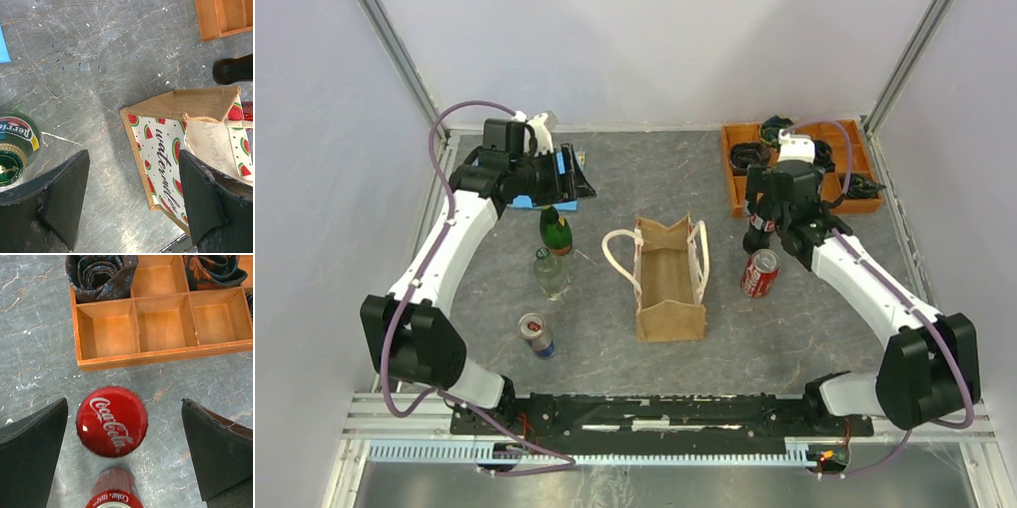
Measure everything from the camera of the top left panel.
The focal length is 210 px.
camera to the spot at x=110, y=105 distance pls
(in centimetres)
About 36.4 cm from the camera.
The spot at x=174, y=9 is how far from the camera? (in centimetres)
40.6 cm from the camera.
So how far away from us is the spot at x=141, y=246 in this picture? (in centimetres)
42.4 cm.
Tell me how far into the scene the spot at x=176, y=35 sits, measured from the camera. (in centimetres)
Depth: 41.5 cm.
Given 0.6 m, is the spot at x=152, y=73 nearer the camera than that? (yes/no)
Yes.
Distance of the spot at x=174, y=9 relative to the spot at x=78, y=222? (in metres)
roughly 0.427 m
